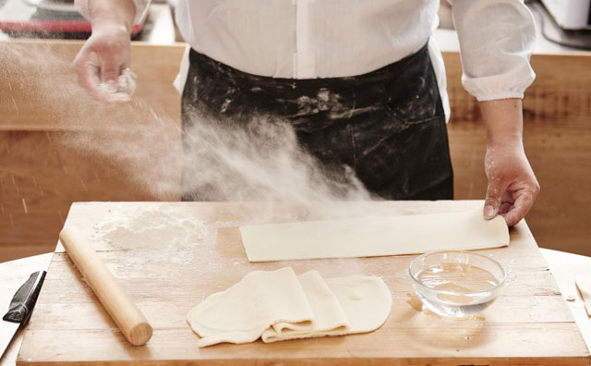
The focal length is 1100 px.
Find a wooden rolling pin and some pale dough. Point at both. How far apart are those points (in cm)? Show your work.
Wooden rolling pin: at (106, 287), depth ≈ 143.2 cm
Pale dough: at (373, 236), depth ≈ 160.7 cm
Offset in the image plane ≈ 36.6 cm
Depth offset = 160.7 - 143.2 = 17.5 cm
Total distance = sqrt(offset in the image plane^2 + depth offset^2) = sqrt(36.6^2 + 17.5^2) = 40.6 cm
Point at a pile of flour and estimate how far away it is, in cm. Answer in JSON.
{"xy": [150, 230], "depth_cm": 161.2}
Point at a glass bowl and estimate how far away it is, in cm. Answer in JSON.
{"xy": [456, 282], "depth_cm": 148.7}
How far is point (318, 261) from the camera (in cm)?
156.4
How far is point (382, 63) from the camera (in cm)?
176.9
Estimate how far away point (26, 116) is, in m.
2.411
